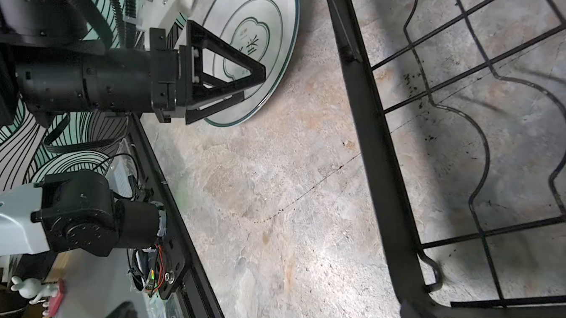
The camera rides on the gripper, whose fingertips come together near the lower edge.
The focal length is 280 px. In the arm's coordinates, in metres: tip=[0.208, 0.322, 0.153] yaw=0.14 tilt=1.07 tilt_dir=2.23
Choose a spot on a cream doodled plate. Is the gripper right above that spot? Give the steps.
Cream doodled plate: at (251, 17)
Spot straight below the gripper: (405, 299)
Error right in the picture ≈ -0.133 m
Error up in the picture ≈ 0.319 m
Picture right, in the arm's axes = (cos(yaw), sin(yaw)) = (cos(0.14), sin(0.14)) = (0.990, 0.140)
Picture up, in the arm's axes = (-sin(yaw), cos(yaw)) = (-0.140, 0.990)
Move = error right · picture right + error up · picture up = -0.133 · (0.990, 0.140) + 0.319 · (-0.140, 0.990) = (-0.176, 0.297) m
Target = tip + move = (0.208, 0.322) + (-0.176, 0.297) = (0.032, 0.619) m
Distance to move = √((-0.176)² + 0.297²) = 0.345 m
Lined up (within 0.02 m)? 0.345 ≥ 0.02, so no
